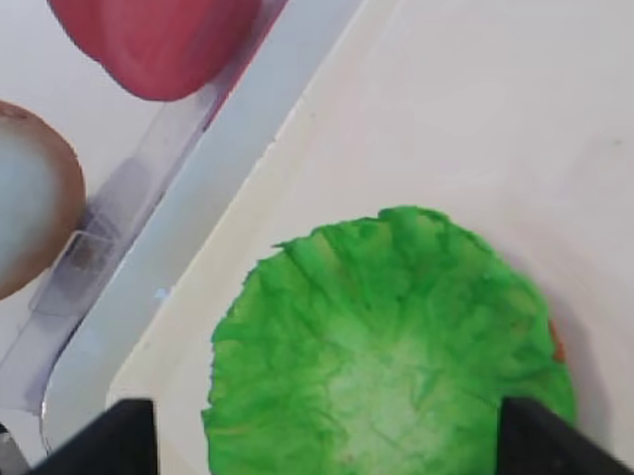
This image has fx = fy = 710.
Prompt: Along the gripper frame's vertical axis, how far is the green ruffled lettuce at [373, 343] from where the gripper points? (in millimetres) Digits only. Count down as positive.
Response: 26

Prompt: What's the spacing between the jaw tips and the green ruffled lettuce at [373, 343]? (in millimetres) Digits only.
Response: 100

